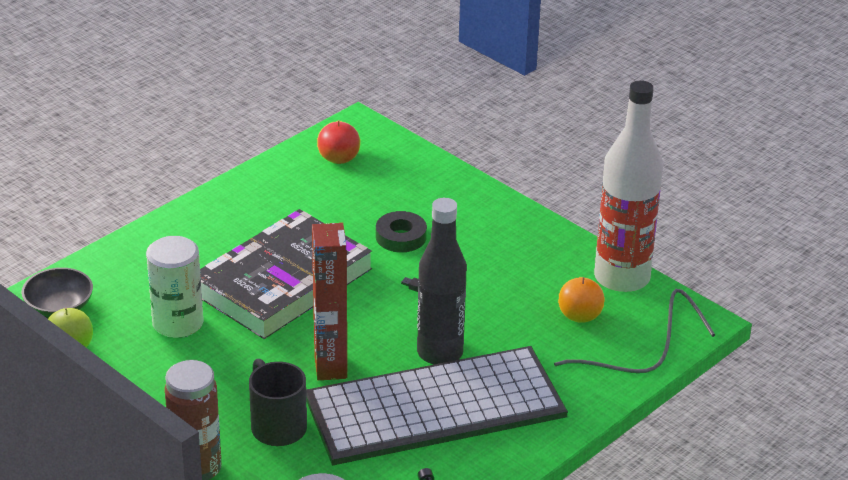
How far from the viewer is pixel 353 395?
2.378m

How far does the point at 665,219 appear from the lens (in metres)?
3.815

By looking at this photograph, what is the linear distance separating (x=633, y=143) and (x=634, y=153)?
13 millimetres

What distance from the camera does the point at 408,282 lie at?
2.575 meters

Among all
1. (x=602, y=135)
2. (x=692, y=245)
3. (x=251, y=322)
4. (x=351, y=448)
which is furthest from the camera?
(x=602, y=135)

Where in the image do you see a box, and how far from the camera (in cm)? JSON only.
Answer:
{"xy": [330, 300], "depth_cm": 234.8}

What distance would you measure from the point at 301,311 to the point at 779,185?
65.30 inches

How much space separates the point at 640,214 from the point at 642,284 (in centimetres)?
12.3

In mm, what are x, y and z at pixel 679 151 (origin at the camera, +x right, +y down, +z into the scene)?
(532, -184, 4005)

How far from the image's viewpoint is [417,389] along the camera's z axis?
2389 millimetres

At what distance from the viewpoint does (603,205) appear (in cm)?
252.4

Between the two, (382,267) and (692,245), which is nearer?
(382,267)

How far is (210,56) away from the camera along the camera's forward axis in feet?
14.002

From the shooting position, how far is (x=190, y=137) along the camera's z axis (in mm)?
4013

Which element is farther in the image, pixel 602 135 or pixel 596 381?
pixel 602 135

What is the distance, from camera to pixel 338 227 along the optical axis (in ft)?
7.637

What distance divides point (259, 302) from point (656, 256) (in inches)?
54.72

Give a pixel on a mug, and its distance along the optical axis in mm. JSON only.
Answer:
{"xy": [277, 402], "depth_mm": 2285}

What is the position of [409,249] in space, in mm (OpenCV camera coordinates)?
(-20, 13, 2638)
